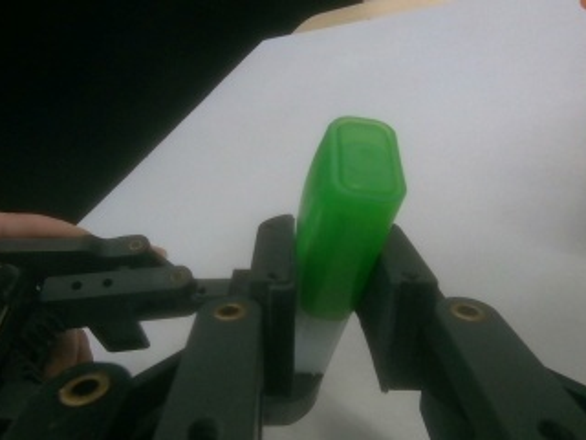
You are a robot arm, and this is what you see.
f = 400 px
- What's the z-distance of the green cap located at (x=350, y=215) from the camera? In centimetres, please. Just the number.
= 7.5
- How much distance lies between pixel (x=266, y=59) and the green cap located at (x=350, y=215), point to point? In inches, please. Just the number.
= 19.1
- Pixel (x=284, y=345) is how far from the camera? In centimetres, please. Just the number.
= 7.7
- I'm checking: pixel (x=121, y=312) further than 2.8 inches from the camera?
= yes
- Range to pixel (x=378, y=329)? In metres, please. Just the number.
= 0.082
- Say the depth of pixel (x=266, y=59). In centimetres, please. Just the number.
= 51.1
